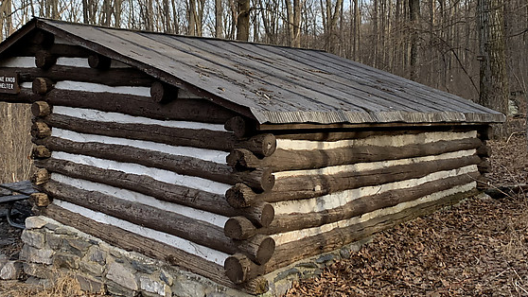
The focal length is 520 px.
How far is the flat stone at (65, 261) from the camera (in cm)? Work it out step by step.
Endpoints: (53, 258), (80, 260)
Physical size ≈ 38.1 cm
Apparent size = √((80 − 53)² + (260 − 258)²) = 27 px
Depth = focal length × physical size ÷ apparent size = 520 × 38.1 ÷ 27 = 733.8 cm
